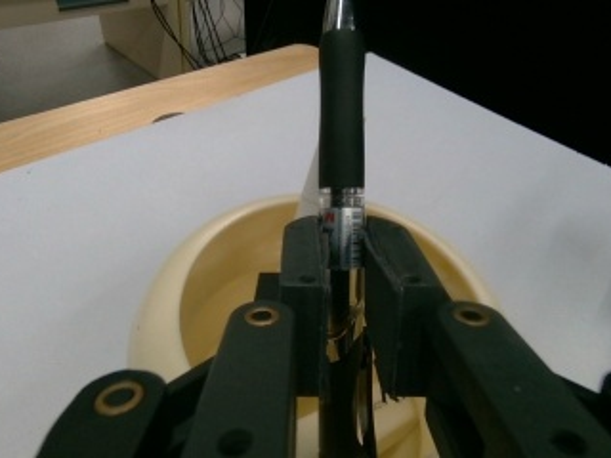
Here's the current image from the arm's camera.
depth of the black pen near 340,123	9.0 centimetres
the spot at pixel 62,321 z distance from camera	19.7 centimetres
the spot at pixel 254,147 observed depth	32.0 centimetres
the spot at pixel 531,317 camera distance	23.7 centimetres
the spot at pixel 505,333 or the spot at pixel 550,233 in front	The spot at pixel 505,333
